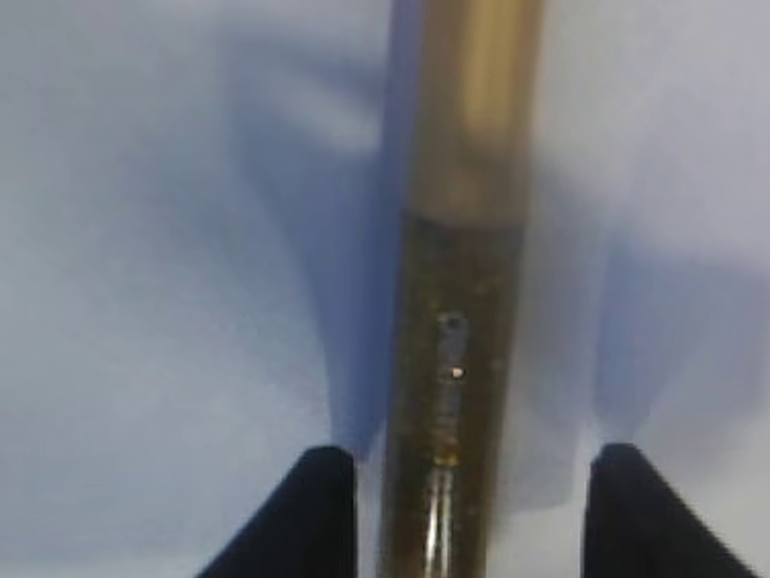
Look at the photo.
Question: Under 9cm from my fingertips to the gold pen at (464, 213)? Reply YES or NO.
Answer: YES

